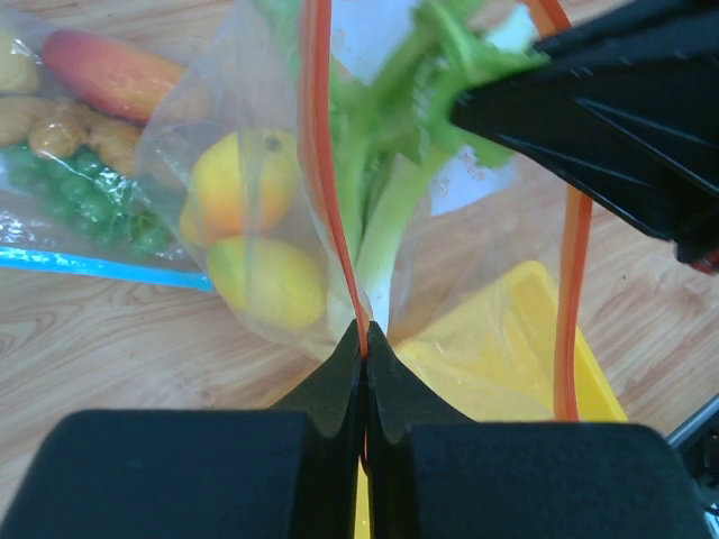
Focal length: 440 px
The blue zip strip at (x=101, y=270) or the point at (x=557, y=173): which one is nearer the camera?
point at (x=557, y=173)
What's the z-distance of the point at (x=643, y=359) from the camera in cm? Roughly is fine. Number only.
49
From the camera's point of view, how much farther is the point at (x=485, y=393) than the point at (x=24, y=74) in cm? Roughly is fine. Number only.
13
I want to know how far the point at (x=461, y=291) is from the camera. Report lengths in cm. Roughly is fine. Number only.
41
closest to cam between the point at (x=25, y=274) and the point at (x=484, y=235)?
point at (x=25, y=274)
